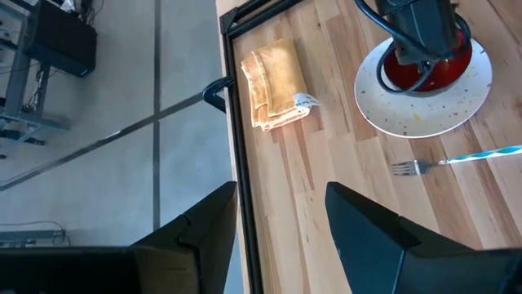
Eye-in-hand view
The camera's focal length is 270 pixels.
Prompt: Measured against the yellow cloth near (271, 68), does the speckled plate near (409, 117) sit left or right in the frame?
Response: Right.

Prompt: Is a finger opening of 2.6 inches too small for the yellow cloth near (271, 68)? (yes/no)
Response: Yes.

Prompt: Relative to the red bowl near (403, 74), which way is the yellow cloth near (271, 68) in the photo: right or left?
Response: Left.

